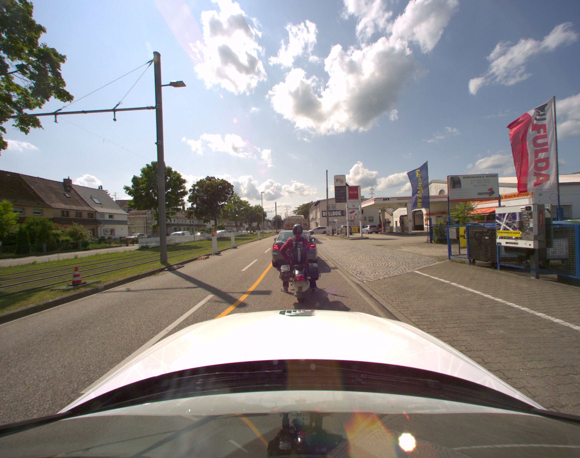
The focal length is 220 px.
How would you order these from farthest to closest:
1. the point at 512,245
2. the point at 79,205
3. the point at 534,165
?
the point at 79,205 > the point at 534,165 > the point at 512,245

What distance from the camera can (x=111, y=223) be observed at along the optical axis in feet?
127

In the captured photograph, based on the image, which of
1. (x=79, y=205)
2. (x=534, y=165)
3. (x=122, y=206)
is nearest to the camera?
(x=534, y=165)

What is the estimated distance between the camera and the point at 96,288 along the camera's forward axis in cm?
612

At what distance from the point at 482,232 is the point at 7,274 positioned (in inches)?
729

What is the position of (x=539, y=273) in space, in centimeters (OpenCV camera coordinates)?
(675, 124, 596)

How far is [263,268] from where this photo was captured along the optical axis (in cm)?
841

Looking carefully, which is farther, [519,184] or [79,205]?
[79,205]

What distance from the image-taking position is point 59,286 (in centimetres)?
673

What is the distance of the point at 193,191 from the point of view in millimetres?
41088

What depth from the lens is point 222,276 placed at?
7201 millimetres

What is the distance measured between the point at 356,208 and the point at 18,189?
4333cm

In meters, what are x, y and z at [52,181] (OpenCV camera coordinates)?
(-37.84, -7.17, 33.93)

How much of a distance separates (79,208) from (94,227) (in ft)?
11.8

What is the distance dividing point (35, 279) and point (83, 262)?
5.02 metres

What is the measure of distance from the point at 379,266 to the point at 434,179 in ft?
112

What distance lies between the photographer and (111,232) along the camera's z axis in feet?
131

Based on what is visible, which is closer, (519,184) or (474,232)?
(474,232)

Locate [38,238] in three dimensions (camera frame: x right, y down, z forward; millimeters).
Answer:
(-27406, 1130, 23262)

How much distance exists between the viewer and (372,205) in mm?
31792

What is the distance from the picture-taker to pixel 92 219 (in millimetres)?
35832

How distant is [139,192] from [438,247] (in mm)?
27201

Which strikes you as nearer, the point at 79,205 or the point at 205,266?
the point at 205,266
